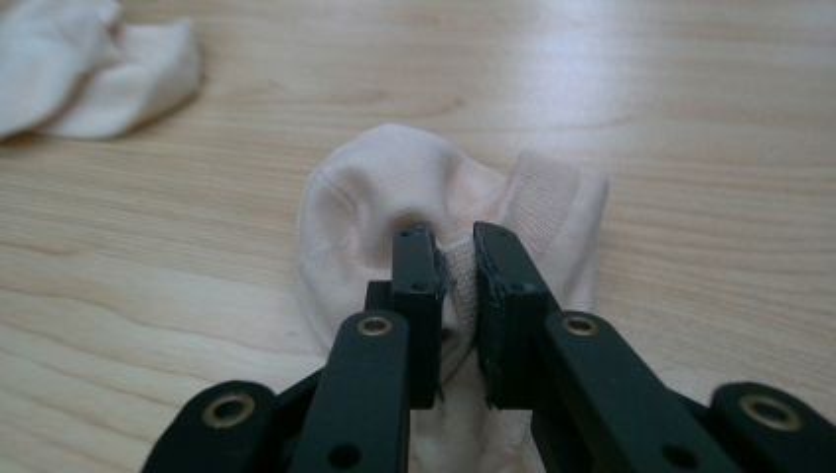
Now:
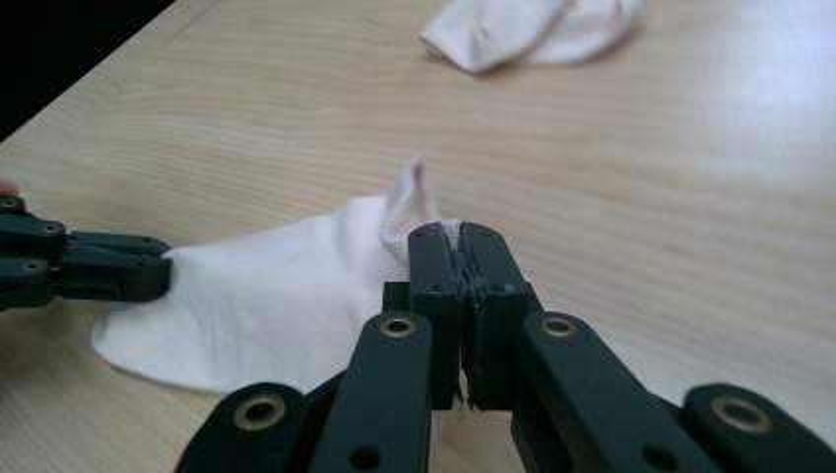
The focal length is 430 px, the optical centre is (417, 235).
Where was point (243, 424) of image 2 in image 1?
on the gripper
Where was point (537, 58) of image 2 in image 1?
[62, 129]
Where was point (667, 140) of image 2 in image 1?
[152, 250]
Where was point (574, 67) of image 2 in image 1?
[108, 143]
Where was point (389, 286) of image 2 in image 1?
on the gripper
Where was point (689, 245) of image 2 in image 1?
[104, 407]
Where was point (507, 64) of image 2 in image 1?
[38, 132]
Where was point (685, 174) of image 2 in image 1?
[148, 299]
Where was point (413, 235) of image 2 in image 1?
moved
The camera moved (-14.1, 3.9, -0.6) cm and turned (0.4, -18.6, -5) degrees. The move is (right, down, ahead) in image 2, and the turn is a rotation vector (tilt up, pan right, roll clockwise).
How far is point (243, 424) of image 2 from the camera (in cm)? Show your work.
Same point in image 1: it moves with the camera, so can't triangulate
Estimated depth ≈ 5.3 cm
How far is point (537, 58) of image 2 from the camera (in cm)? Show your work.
Same point in image 1: (62, 129)
Lens distortion: small
Without the rotation = (62, 129) rotated by (-0.4, 18.6, 5) degrees = (261, 130)
Disparity in x = 261 - 537 = -276 px
Pixels from centre = 261 - 417 = -156 px
Depth = (focal length * move right - pixels from centre * move ahead) / disparity = (430 * (-14.1) - (-156) * (-0.6)) / (-276) = (-6063 - 93.6) / (-276) = -6156.6 / (-276) = 22.3 cm
